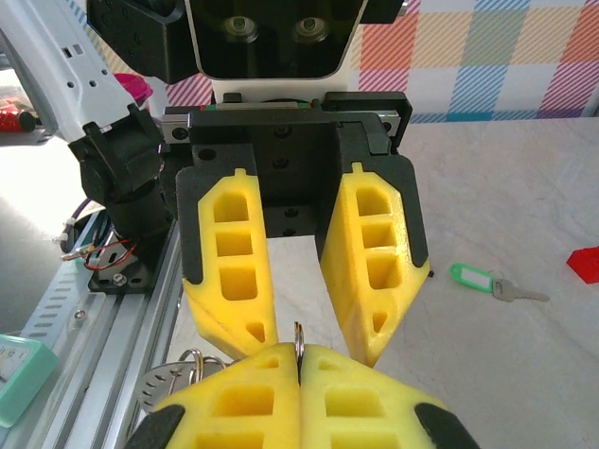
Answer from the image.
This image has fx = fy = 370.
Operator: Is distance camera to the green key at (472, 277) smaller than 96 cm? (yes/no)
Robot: Yes.
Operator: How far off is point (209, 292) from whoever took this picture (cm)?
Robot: 10.6 cm.
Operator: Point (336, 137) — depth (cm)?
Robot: 13.6 cm.
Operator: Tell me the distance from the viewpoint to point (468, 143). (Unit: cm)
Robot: 60.0 cm.
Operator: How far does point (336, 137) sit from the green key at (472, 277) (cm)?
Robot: 31.2 cm.
